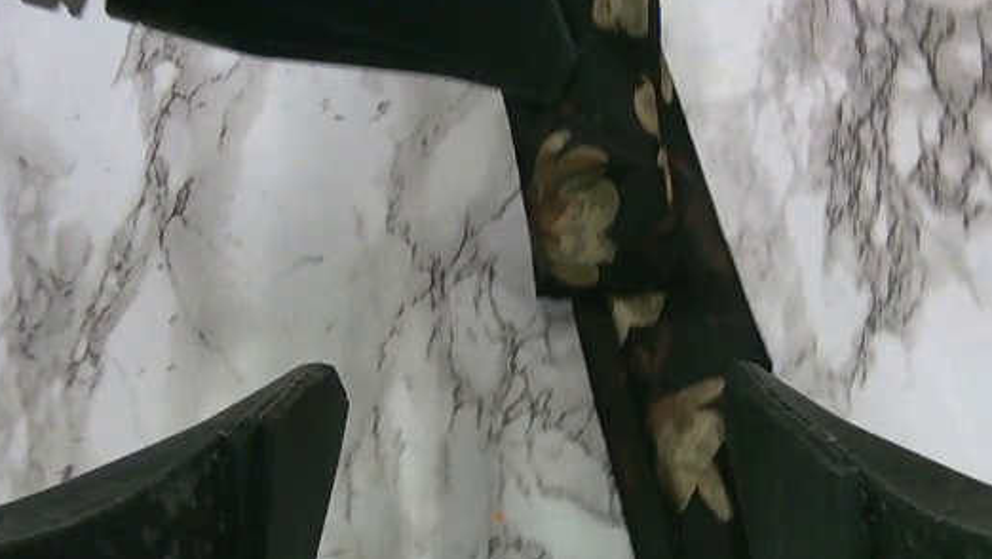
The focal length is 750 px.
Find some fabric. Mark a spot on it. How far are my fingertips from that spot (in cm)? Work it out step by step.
Where the fingertips would meet: pixel (527, 384), depth: about 14.9 cm
Fabric: pixel (629, 244), depth: about 17.3 cm
Ahead = object depth - fingertip depth = 17.3 - 14.9 = 2.4 cm
Right of the fingertips: about 2.3 cm
Down from the fingertips: about -2.9 cm
Distance = sqrt(ahead^2 + right^2 + down^2) = sqrt(2.4^2 + 2.3^2 + (-2.9)^2) = 4.4 cm
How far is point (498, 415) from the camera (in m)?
0.189
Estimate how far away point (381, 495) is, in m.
0.186
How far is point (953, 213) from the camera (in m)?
0.189
